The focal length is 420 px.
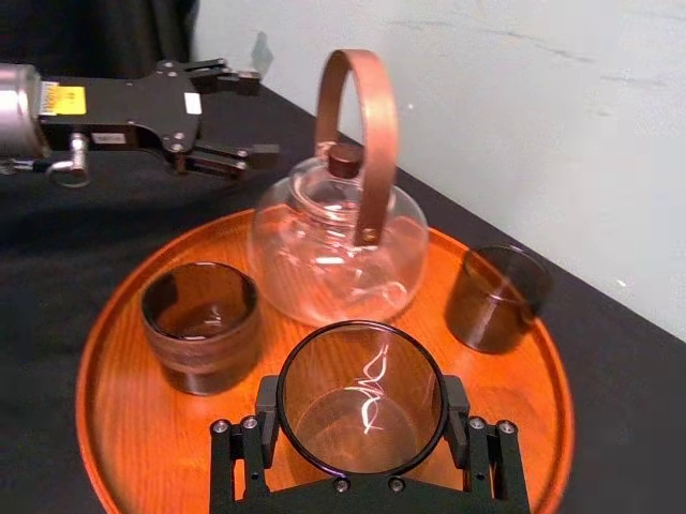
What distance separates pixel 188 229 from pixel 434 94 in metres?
0.31

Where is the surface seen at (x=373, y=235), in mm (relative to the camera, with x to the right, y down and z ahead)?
(17, -18, 265)

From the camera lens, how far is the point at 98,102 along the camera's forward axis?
0.896 ft

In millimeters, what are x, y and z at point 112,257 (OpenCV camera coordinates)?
(-204, -5, 366)

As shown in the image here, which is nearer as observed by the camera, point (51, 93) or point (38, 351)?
point (51, 93)

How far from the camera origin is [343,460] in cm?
18.3

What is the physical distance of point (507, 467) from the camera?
0.14 metres

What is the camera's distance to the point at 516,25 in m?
0.39

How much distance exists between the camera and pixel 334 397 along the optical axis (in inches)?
7.91

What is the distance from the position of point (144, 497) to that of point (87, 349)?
105mm

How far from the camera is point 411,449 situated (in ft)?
0.60

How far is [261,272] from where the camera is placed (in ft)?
1.02

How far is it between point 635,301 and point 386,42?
0.39 metres

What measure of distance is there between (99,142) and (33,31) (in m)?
0.73

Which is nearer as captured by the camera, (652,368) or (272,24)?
(652,368)

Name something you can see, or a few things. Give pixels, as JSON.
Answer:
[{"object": "glass", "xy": [361, 395]}]

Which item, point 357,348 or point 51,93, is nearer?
point 357,348

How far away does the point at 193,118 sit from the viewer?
29.1cm
